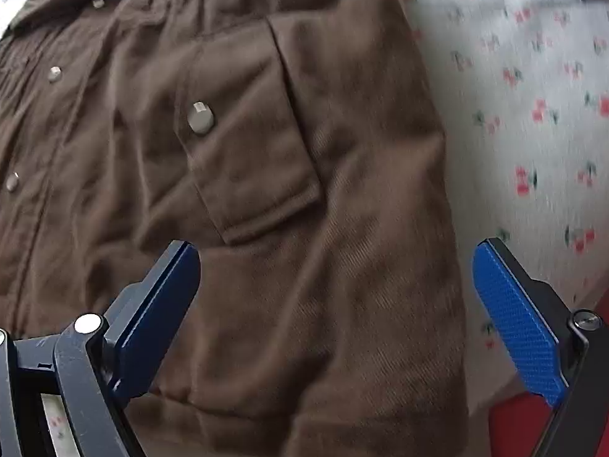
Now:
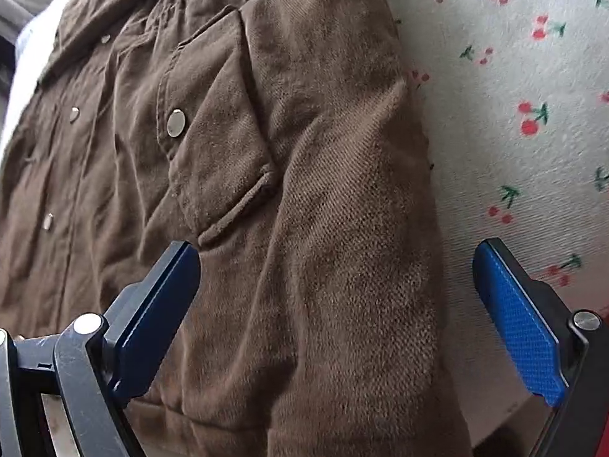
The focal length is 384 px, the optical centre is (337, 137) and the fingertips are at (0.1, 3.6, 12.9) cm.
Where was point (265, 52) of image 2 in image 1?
[307, 75]
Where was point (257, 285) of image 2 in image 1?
[296, 287]
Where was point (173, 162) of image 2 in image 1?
[195, 156]
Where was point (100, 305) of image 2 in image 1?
[85, 288]
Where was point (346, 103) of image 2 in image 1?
[386, 141]
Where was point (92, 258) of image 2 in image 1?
[76, 233]
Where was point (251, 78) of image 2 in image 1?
[292, 95]
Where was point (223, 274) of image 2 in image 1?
[253, 273]
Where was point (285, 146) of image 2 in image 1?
[329, 168]
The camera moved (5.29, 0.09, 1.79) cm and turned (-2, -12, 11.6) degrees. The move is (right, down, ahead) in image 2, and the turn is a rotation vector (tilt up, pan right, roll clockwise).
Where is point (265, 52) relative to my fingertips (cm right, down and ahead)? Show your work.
Match in image 1: (307, 75)
Lens distortion: small
Without the rotation = (307, 75) rotated by (2, 12, -11.6) degrees = (374, 60)
Parallax in x = 374 − 265 = 109 px
Pixels from centre = 374 − 337 = 37 px
Depth = (focal length × move right − pixels from centre × move ahead) ÷ parallax = (384 × 5.29 − 37 × 1.79) ÷ 109 = (2031.36 − 66.23) ÷ 109 = 1965.13 ÷ 109 = 18.0 cm
Right of the camera = (x − centre x) × depth ÷ focal length = (265 − 337) × 18.0 ÷ 384 = -3.4 cm
Down from the camera = (y − centre y) × depth ÷ focal length = (52 − 137) × 18.0 ÷ 384 = -4.0 cm
Offset = (right, down, depth) − fingertips = (-3.4, -4.0, 18.0) − (0.1, 3.6, 12.9) = (-3.5, -7.6, 5.1) cm
Would closing now pinch that exact spot? no
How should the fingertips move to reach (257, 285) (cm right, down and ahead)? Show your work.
Match in image 1: (296, 287)
Lens distortion: small
Without the rotation = (296, 287) rotated by (2, 12, -11.6) degrees = (406, 270)
Parallax in x = 406 − 257 = 149 px
Pixels from centre = 406 − 337 = 69 px
Depth = (focal length × move right − pixels from centre × move ahead) ÷ parallax = (384 × 5.29 − 69 × 1.79) ÷ 149 = (2031.36 − 123.51) ÷ 149 = 1907.85 ÷ 149 = 12.8 cm
Right of the camera ≈ -2.9 cm
Down from the camera ≈ 5.3 cm
Offset = (right, down, depth) − fingertips = (-2.9, 5.3, 12.8) − (0.1, 3.6, 12.9) = (-3.0, 1.7, -0.1) cm
Would closing now pinch that exact spot? maybe
